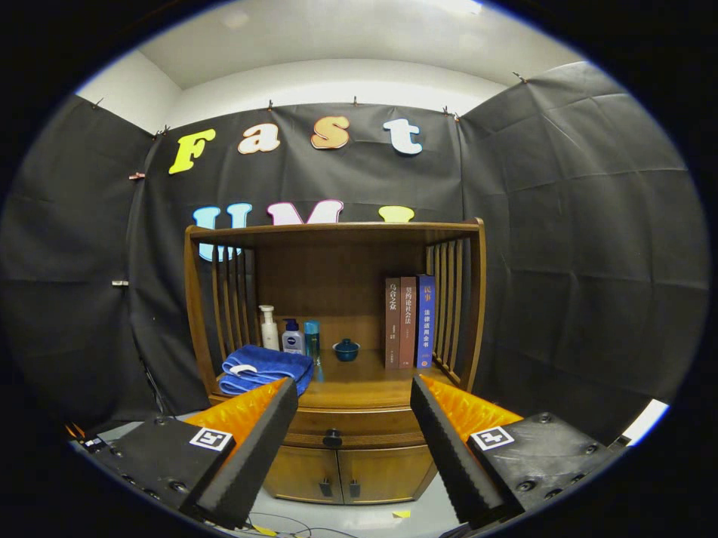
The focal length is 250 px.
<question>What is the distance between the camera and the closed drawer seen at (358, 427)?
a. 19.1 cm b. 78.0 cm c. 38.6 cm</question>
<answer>c</answer>
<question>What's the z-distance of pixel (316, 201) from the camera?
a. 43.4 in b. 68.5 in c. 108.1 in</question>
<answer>a</answer>
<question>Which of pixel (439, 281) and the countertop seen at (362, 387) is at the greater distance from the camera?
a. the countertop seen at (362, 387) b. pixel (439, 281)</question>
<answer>b</answer>
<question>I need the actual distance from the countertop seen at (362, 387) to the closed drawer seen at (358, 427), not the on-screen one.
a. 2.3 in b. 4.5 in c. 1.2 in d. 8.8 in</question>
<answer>b</answer>
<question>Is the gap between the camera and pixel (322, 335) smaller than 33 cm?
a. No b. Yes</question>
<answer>a</answer>
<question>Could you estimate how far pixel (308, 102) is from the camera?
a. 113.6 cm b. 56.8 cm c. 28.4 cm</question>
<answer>a</answer>
